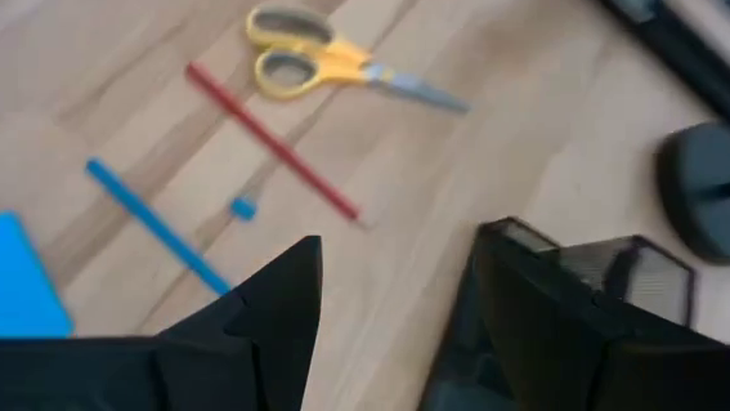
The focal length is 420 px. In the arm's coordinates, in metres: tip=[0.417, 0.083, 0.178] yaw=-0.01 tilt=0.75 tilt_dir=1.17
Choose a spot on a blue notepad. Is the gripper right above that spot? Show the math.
Blue notepad: pixel (0, 300)
Where the gripper would land: (279, 293)
Gap right in the image ~ -0.148 m
Gap up in the image ~ -0.008 m
Image right, in the arm's axes = (cos(yaw), sin(yaw)) = (cos(-0.01), sin(-0.01)) = (1.000, -0.010)
Image up, in the arm's axes = (-sin(yaw), cos(yaw)) = (0.010, 1.000)
Move = gap right * image right + gap up * image up = -0.148 * (1.000, -0.010) + (-0.008) * (0.010, 1.000) = (-0.148, -0.007) m
New position = tip + move = (0.417, 0.083) + (-0.148, -0.007) = (0.269, 0.076) m
Length of the move = sqrt((-0.148)**2 + (-0.007)**2) = 0.148 m
Lined up (within 0.02 m)? 0.148 >= 0.02, so no
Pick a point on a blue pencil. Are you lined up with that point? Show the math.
Blue pencil: pixel (98, 170)
Where the gripper would land: (279, 293)
Gap right in the image ~ -0.118 m
Gap up in the image ~ 0.070 m
Image right, in the arm's axes = (cos(yaw), sin(yaw)) = (cos(-0.01), sin(-0.01)) = (1.000, -0.010)
Image up, in the arm's axes = (-sin(yaw), cos(yaw)) = (0.010, 1.000)
Move = gap right * image right + gap up * image up = -0.118 * (1.000, -0.010) + 0.070 * (0.010, 1.000) = (-0.117, 0.071) m
New position = tip + move = (0.417, 0.083) + (-0.117, 0.071) = (0.300, 0.154) m
Length of the move = sqrt((-0.117)**2 + 0.071**2) = 0.137 m
Lined up (within 0.02 m)? 0.137 >= 0.02, so no
